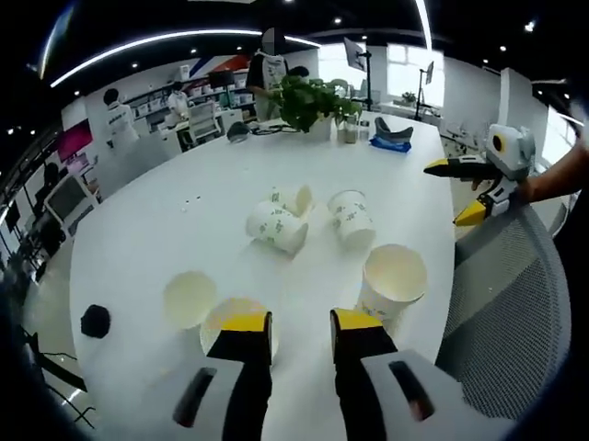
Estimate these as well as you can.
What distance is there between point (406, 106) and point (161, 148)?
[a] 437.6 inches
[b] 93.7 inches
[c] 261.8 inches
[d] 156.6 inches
[d]
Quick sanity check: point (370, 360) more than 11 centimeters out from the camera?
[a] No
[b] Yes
[a]
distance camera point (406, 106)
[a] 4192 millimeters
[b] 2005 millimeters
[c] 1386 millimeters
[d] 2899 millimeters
[d]
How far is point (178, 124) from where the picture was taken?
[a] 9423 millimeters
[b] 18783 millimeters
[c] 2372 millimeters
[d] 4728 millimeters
[c]
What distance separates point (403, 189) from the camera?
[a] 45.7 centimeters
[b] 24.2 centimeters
[a]
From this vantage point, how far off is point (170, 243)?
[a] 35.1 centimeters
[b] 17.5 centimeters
[a]
